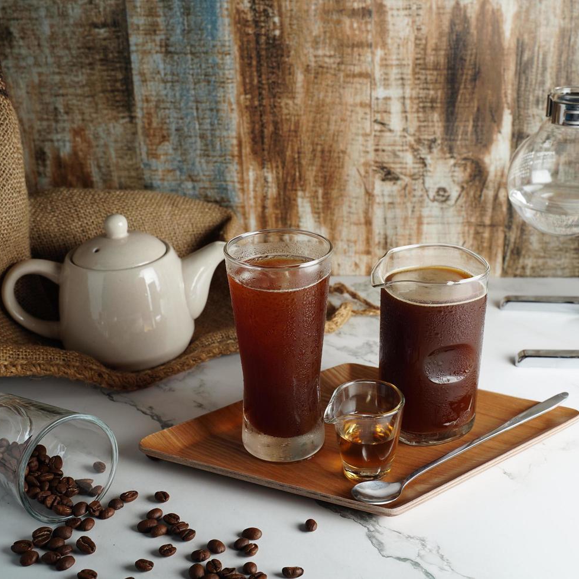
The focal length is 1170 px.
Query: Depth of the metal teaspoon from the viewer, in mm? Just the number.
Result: 723
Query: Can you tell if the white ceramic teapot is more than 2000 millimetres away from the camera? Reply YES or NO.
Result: NO.
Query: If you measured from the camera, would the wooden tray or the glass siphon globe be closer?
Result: wooden tray
